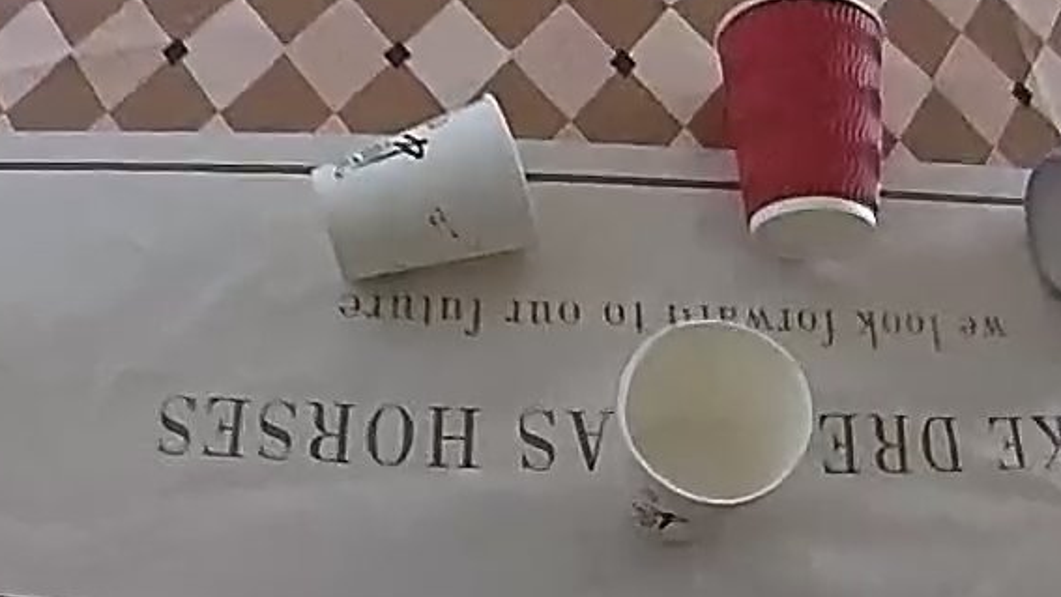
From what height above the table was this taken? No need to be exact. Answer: It's 486 millimeters up.
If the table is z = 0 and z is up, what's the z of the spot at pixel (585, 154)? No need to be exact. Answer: It's 0 millimeters up.
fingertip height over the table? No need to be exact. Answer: The tips are 355 millimeters up.
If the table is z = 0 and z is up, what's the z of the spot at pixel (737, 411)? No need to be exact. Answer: Its height is 72 millimeters.
